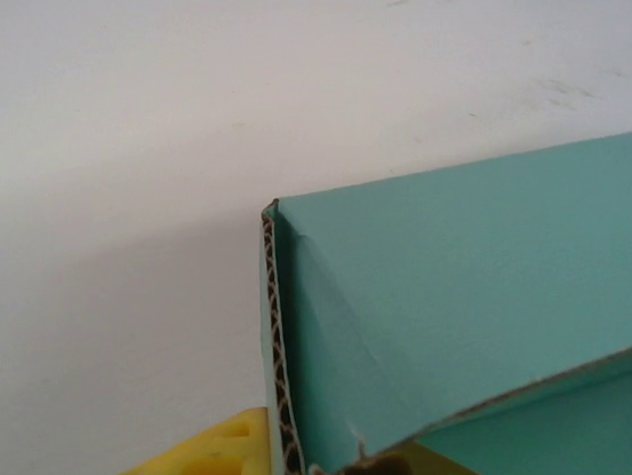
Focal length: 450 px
Operator: What is the Euclidean distance from the gripper fingertips to the paper box at (397, 325) in cm?
Robot: 3.3
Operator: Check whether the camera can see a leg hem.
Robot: no
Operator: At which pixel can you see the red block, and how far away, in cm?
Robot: not in view
